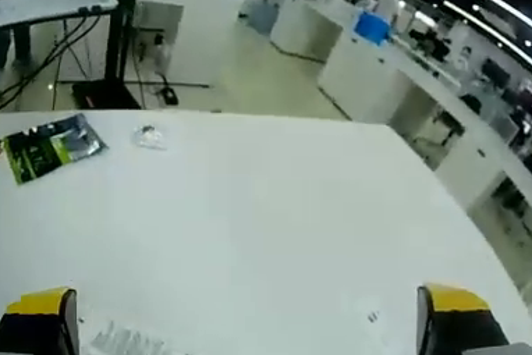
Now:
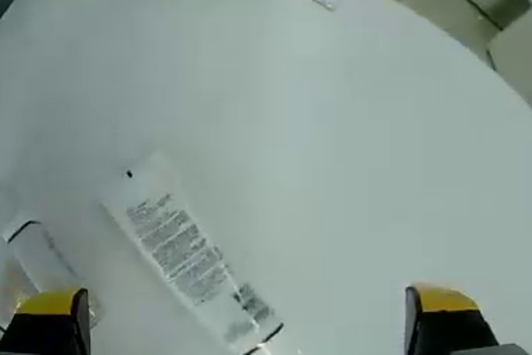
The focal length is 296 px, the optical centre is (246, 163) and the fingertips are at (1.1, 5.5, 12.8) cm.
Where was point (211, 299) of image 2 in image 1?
out of view
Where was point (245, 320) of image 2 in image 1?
out of view
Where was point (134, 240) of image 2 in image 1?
out of view
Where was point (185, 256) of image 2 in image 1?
[142, 353]
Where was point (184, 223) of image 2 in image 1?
[130, 334]
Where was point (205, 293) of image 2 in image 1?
out of view
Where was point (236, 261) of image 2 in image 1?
[173, 341]
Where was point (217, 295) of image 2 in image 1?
out of view
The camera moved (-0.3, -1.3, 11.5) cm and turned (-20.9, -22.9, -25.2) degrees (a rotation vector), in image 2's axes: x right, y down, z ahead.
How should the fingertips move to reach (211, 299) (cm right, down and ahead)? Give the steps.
Match in image 1: out of view, so can't triangulate
Depth ≈ 17.7 cm
Right of the camera ≈ -2.3 cm
Down from the camera ≈ 8.9 cm
From the fingertips = (right, down, depth) - fingertips = (-2.3, 8.9, 17.7) - (1.1, 5.5, 12.8) = (-3.4, 3.4, 4.9) cm
Would closing now pinch that exact spot? no
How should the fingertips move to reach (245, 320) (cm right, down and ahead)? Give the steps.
Match in image 1: out of view, so can't triangulate
Depth ≈ 17.5 cm
Right of the camera ≈ -0.1 cm
Down from the camera ≈ 10.4 cm
From the fingertips = (right, down, depth) - fingertips = (-0.1, 10.4, 17.5) - (1.1, 5.5, 12.8) = (-1.2, 4.9, 4.7) cm
Would closing now pinch that exact spot? no
